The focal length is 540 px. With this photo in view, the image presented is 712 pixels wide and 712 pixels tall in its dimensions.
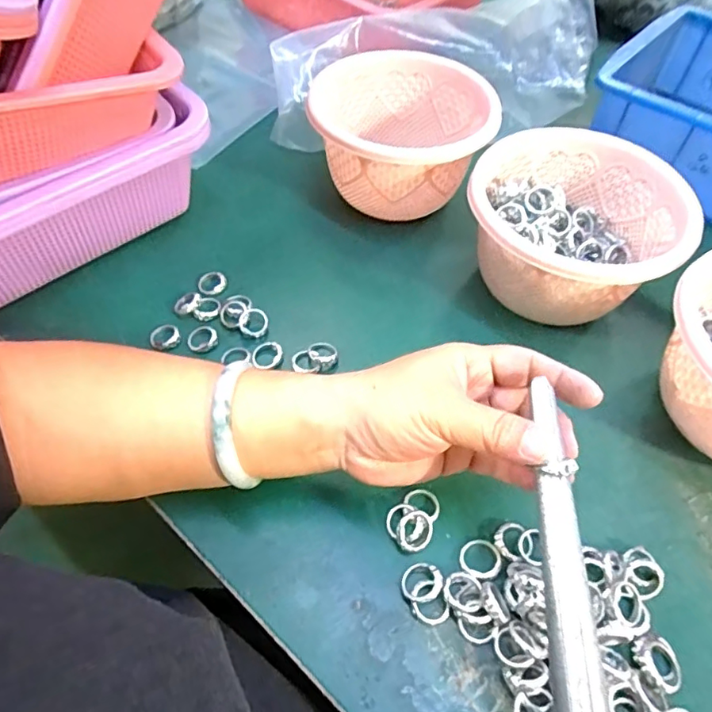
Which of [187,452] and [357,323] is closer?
[187,452]

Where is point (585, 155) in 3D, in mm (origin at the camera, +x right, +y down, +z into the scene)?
(177, -154, 414)

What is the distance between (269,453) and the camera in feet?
0.907

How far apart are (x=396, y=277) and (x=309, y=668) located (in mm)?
279

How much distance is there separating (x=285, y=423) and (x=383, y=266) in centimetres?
21.2

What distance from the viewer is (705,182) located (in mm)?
466

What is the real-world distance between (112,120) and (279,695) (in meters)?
0.357

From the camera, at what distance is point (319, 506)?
1.058 ft

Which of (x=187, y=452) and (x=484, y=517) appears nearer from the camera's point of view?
(x=187, y=452)

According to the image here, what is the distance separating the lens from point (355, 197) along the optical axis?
452 mm

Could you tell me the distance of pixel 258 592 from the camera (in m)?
0.293

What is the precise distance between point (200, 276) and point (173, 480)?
0.184 metres

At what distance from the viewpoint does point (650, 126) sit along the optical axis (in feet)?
1.518

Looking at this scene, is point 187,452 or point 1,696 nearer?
point 1,696

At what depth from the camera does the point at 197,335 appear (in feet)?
1.263

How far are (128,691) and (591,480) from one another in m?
0.278

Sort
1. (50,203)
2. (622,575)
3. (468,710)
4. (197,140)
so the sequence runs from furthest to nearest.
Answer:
(197,140), (50,203), (622,575), (468,710)

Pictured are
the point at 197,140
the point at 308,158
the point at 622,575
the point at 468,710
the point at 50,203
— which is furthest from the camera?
the point at 308,158

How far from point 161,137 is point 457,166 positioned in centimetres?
21.7

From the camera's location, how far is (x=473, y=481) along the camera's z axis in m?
0.331

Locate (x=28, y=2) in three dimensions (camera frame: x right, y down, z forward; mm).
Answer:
(-159, -172, 262)

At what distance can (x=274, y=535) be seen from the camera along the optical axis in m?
0.311

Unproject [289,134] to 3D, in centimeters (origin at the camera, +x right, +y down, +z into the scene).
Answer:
(-6.3, -21.1, 51.3)
